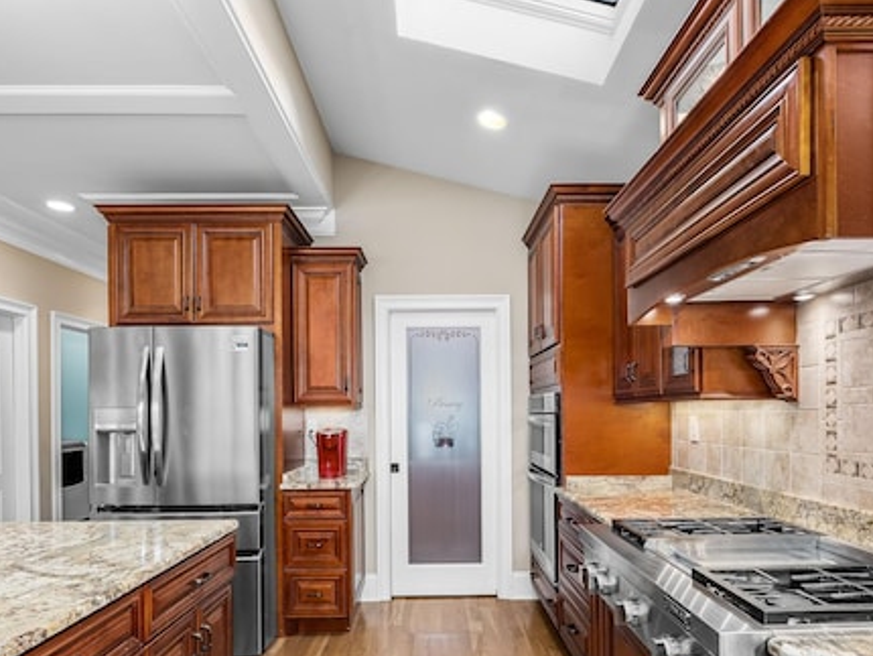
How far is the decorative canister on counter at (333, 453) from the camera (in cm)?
412.5
